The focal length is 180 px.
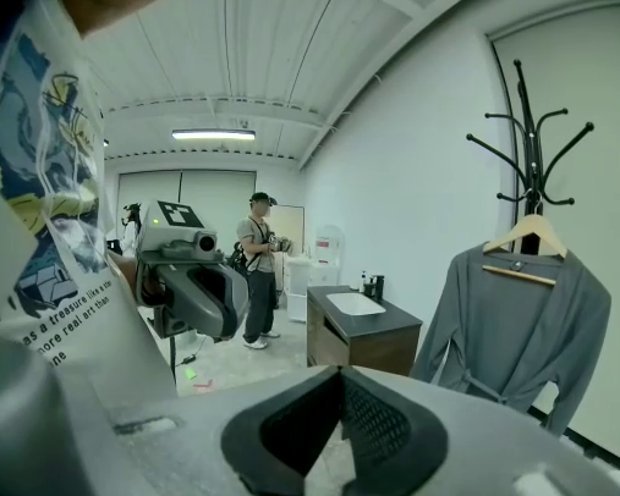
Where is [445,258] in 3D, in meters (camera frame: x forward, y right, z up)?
(0.787, 0.688, -0.038)

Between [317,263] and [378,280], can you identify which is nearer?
[378,280]

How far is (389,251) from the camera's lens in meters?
1.253

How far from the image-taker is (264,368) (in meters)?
1.480

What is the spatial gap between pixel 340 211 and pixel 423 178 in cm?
128.3

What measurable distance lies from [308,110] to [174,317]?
3162 millimetres

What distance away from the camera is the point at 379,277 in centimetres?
124.8

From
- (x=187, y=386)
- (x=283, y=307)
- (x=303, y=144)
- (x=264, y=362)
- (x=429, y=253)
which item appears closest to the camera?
(x=429, y=253)

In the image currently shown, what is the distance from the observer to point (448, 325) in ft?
1.403

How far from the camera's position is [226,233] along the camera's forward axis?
14.791 feet

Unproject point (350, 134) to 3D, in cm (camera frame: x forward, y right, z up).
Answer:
(206.8, 44.5, 139.0)

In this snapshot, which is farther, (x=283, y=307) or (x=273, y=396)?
(x=283, y=307)

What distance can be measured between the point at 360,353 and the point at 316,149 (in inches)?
148.27

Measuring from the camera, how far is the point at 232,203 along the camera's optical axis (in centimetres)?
449.9

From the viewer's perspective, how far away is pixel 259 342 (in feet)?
6.043

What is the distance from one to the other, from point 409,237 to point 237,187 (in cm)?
442.3

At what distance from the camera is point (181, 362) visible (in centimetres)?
142.3

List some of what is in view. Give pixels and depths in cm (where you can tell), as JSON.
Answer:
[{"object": "person", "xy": [258, 266], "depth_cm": 175.9}, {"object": "robe", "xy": [521, 325]}]
